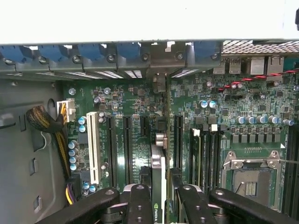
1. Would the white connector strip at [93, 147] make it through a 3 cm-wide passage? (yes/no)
Yes
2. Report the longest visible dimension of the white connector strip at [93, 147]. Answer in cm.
8.7
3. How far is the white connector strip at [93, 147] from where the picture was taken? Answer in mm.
218
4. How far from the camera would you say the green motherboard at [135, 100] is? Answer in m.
0.222
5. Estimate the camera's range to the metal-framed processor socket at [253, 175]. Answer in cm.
23.4
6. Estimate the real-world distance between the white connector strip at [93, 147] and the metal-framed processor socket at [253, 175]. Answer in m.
0.204
